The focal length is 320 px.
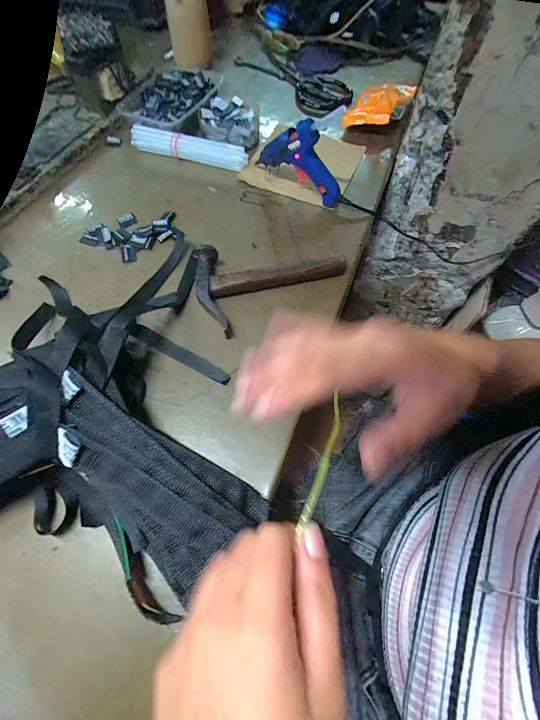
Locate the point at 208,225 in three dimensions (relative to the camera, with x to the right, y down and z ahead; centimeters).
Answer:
(-8.8, -19.2, 46.0)

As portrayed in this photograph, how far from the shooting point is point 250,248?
438mm

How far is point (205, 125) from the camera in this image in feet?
1.730

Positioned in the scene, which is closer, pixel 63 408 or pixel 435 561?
pixel 435 561

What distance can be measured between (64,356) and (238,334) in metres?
0.172

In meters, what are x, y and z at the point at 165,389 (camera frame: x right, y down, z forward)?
(-0.112, 0.032, 0.344)

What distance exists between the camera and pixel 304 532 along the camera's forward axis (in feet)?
0.530

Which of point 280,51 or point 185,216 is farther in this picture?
point 280,51

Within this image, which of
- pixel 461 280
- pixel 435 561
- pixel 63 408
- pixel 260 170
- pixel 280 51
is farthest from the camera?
pixel 280 51

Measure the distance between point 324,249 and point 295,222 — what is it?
0.062 meters

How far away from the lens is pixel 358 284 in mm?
657

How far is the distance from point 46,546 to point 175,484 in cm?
14.1

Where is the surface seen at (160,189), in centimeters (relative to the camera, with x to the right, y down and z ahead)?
(-16.8, -26.2, 49.6)

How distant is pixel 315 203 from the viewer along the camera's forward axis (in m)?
0.472

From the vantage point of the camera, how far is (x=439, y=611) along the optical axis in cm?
19.6

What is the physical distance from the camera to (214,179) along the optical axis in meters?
0.498

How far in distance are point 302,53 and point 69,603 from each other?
1.006 m

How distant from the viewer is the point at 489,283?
0.536m

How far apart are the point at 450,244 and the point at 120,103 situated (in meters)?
0.587

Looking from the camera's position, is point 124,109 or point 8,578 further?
point 124,109

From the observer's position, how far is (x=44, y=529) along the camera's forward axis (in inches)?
10.99

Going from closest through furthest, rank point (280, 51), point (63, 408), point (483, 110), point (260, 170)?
point (63, 408) → point (483, 110) → point (260, 170) → point (280, 51)

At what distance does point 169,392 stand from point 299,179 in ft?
1.201
